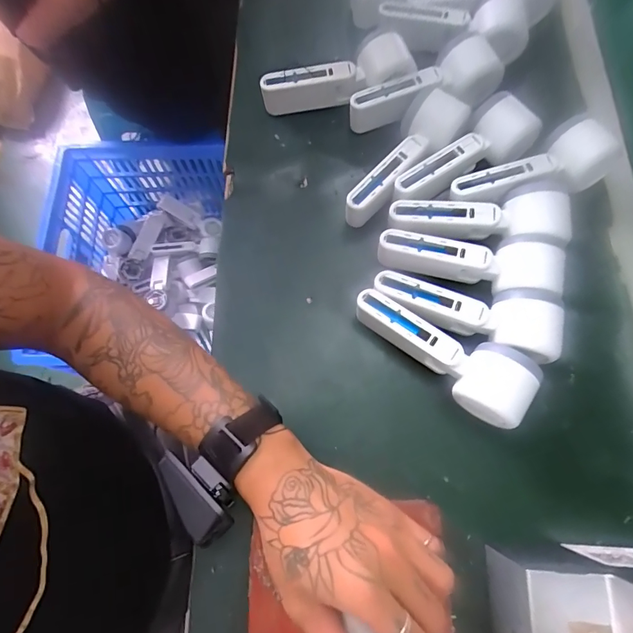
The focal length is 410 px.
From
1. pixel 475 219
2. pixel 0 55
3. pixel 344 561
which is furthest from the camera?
pixel 0 55

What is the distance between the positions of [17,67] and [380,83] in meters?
1.143

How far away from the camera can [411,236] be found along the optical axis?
1.266 ft

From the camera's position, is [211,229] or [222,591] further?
[211,229]

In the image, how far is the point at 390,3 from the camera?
0.468m

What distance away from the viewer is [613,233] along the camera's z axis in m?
0.421

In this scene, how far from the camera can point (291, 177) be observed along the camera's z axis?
1.457ft

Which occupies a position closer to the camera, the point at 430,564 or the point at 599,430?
the point at 430,564

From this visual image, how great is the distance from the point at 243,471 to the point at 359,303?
17.1 centimetres

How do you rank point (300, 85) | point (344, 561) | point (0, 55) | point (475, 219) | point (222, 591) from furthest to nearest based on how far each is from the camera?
point (0, 55)
point (300, 85)
point (475, 219)
point (222, 591)
point (344, 561)

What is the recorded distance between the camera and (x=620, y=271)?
1.333 feet

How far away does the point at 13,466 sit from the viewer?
0.266 m

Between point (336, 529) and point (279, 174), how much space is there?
34.7 centimetres

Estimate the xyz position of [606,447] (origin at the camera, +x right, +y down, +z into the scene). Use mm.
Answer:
(253, 115, 361)

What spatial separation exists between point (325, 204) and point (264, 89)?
0.447 feet

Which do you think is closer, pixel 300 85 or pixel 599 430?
pixel 599 430

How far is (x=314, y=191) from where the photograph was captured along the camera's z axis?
0.444 meters

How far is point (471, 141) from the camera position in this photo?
400 mm

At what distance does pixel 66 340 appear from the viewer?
0.321 metres

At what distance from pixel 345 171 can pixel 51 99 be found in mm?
1106

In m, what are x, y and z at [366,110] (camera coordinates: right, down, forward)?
(0.053, -0.217, 0.435)

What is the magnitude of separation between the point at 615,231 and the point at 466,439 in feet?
0.880

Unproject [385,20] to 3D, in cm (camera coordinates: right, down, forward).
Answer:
(7.5, -31.8, 44.4)
